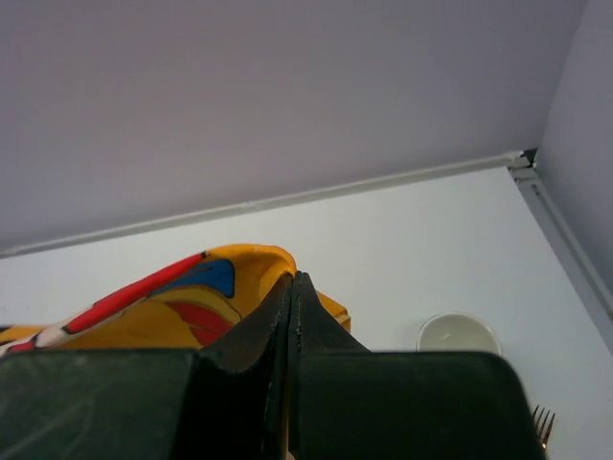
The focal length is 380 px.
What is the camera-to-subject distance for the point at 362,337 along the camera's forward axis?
1.732 ft

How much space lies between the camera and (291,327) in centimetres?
9.2

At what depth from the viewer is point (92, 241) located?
0.785 metres

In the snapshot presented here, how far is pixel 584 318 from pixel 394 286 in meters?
0.245

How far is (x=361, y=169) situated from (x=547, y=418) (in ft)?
1.513

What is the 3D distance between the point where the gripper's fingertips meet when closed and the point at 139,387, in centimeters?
11.8

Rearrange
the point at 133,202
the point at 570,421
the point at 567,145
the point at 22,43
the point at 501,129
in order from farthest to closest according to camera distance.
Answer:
the point at 133,202 > the point at 501,129 > the point at 567,145 > the point at 22,43 > the point at 570,421

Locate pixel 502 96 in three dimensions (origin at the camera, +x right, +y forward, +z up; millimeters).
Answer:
(308, 596, 217)

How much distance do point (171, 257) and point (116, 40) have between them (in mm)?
365

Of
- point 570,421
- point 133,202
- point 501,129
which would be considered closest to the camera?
point 570,421

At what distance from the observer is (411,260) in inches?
23.21

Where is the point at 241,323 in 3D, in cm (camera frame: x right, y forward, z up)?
(-1.7, 9.5, -2.3)

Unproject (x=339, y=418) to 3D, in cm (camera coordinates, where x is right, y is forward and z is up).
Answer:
(0.3, 3.0, -1.5)

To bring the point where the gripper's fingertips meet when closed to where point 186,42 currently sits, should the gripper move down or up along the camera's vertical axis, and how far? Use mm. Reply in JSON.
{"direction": "up", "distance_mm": 276}

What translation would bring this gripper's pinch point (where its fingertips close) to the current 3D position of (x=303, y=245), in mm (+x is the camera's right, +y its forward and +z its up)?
(-4, 503, -3)

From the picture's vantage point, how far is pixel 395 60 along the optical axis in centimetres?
54.3

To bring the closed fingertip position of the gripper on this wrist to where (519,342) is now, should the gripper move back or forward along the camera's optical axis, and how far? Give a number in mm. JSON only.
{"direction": "forward", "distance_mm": 331}

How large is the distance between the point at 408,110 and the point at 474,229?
8.57 inches

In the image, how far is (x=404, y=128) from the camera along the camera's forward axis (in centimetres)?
63.6

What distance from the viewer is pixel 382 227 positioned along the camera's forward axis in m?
0.640

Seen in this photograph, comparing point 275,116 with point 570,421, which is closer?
point 570,421

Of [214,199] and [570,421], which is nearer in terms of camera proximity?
[570,421]

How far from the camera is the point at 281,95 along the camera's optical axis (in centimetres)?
57.7

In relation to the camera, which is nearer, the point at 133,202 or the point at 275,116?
the point at 275,116

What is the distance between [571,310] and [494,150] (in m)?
0.314

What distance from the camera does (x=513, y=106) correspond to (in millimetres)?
611

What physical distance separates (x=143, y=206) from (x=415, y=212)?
519mm
